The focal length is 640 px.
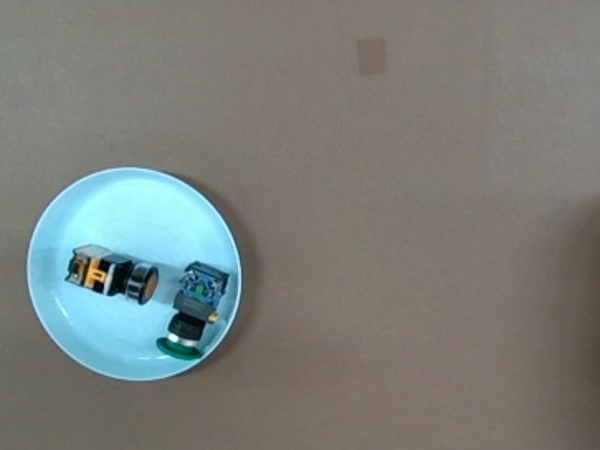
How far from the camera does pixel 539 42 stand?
519 millimetres

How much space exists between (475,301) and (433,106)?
17.3 cm

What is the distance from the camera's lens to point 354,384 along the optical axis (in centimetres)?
57.2

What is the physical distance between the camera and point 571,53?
51.7 centimetres

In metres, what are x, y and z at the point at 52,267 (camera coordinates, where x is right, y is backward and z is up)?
(-0.218, -0.591, -0.038)

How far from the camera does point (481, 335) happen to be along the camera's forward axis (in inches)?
21.72

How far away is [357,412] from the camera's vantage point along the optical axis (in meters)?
0.574

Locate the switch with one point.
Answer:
[108,273]

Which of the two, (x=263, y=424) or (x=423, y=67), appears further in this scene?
(x=263, y=424)

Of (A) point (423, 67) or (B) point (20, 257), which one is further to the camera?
(B) point (20, 257)

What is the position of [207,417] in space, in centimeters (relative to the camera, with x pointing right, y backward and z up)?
(-8.3, -59.3, -17.6)

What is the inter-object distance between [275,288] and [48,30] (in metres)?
0.295

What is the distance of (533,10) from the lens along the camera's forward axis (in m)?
0.518

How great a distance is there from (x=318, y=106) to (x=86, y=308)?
274 millimetres

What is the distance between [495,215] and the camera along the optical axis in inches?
21.23

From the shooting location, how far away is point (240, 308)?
22.76 inches

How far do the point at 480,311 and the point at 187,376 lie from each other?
27.0 centimetres
